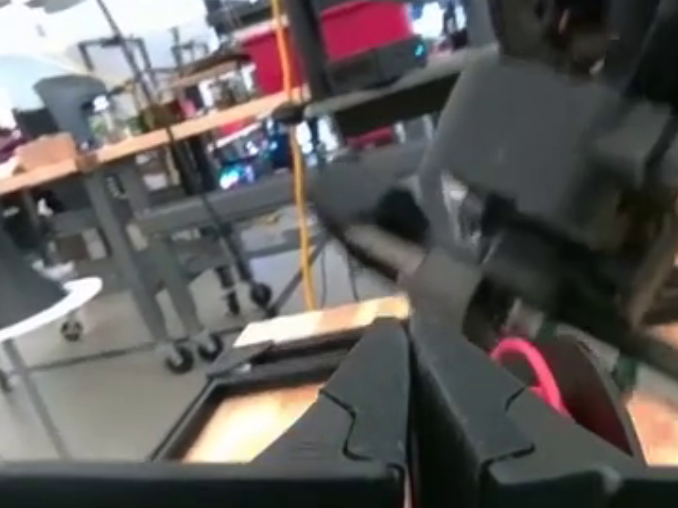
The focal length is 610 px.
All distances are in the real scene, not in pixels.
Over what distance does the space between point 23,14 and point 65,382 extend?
125.64 inches

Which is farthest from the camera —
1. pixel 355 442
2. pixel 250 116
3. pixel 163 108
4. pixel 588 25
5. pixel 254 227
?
pixel 254 227

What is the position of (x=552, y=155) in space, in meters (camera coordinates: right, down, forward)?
(0.049, -0.023, 0.139)

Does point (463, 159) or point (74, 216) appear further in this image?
point (74, 216)

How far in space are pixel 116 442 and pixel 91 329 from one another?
1.457 meters

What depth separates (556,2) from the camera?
0.213 metres

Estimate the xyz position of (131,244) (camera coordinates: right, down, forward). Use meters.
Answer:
(-0.859, -0.040, 2.547)

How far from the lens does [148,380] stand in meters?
2.675

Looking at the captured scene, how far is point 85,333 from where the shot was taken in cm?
349.7

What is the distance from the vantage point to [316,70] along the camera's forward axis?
0.940 meters

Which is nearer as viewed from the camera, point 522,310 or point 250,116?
point 522,310

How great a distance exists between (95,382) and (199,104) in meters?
1.383

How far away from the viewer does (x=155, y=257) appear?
100.31 inches

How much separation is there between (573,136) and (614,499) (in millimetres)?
113

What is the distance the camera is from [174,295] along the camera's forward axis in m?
2.592

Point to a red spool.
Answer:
[546,384]

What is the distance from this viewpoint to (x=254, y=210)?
241.3 cm

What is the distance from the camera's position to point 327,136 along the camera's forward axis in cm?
103.2
